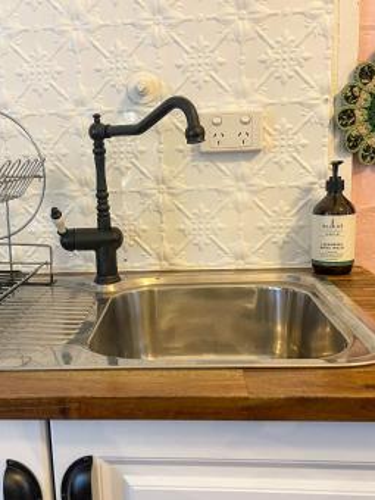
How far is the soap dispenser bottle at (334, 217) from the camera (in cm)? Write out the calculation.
Edges: (336, 160), (332, 275)
Actual size: about 23.3 cm
Size in pixels = sqrt((336 - 332)^2 + (275 - 160)^2) = 115 px
Focal length: about 530 px
Distance from the camera = focal length * actual size / size in pixels = 530 * 23.3 / 115 = 107.4 cm
